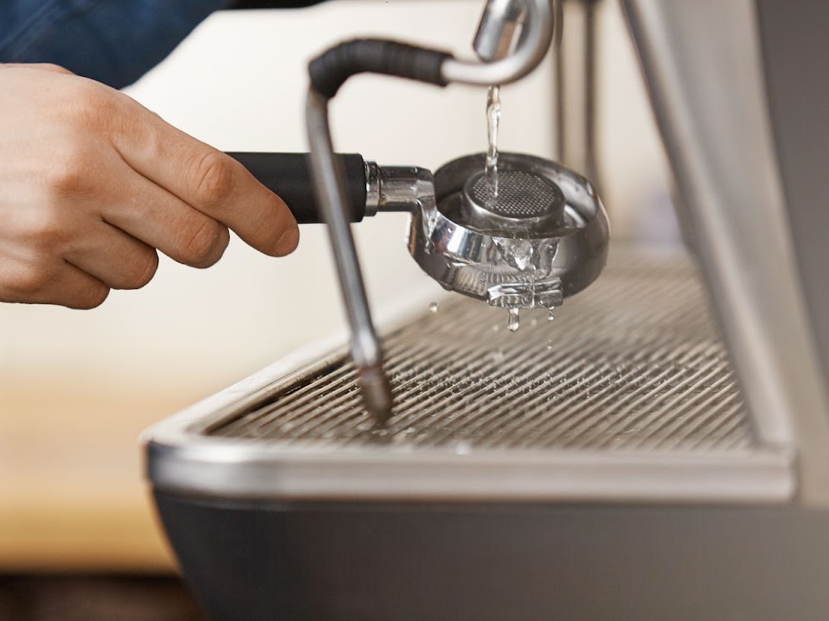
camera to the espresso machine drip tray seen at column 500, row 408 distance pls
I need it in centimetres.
77.2 cm.
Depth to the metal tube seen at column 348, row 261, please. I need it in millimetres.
744 mm.
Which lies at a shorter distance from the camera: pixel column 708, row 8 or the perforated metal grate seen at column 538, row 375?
Pixel column 708, row 8.
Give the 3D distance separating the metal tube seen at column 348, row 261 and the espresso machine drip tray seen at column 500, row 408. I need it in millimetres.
91 mm.
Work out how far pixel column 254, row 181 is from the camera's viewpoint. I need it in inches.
31.6 in.
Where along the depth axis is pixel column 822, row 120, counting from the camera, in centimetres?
66.9 cm.
